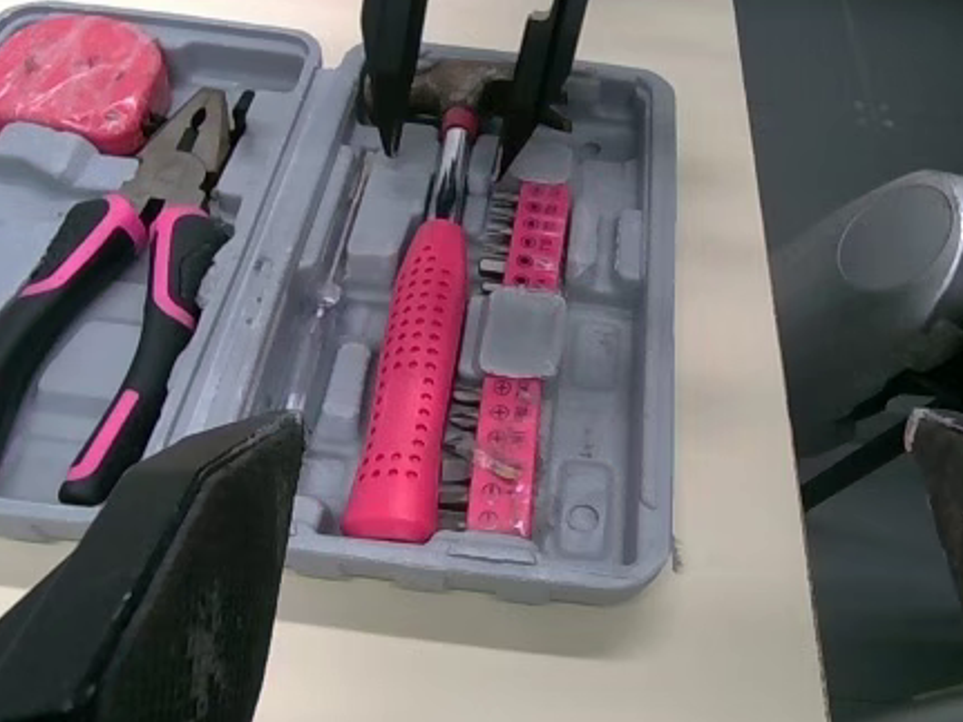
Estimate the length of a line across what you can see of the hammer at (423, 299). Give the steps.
Real span ≈ 2.1 cm
Endpoints: (392, 294), (465, 306)
Apparent span = √((465 - 392)² + (306 - 294)²) = 74 px
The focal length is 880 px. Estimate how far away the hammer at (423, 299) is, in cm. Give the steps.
Distance = focal length × real span / apparent span = 880 × 2.1 / 74 = 25.0 cm
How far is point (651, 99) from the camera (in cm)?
30.6
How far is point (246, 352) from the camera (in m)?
0.230
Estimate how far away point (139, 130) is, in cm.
29.0
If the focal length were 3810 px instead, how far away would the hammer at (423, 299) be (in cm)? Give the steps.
Distance = focal length × real span / apparent span = 3810 × 2.1 / 74 = 108.1 cm
